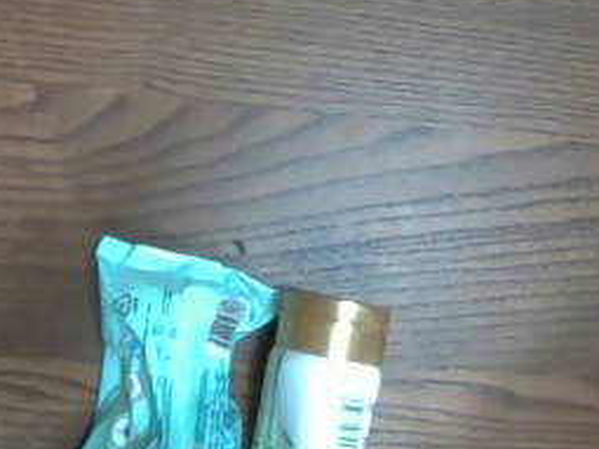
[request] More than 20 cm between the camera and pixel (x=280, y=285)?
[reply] Yes.
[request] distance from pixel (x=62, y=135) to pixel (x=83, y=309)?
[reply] 7.9 cm.
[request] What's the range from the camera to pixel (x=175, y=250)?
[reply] 35.5 cm.
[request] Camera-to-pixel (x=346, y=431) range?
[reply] 30.5 cm.
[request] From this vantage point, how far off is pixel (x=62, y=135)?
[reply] 35.4 cm.
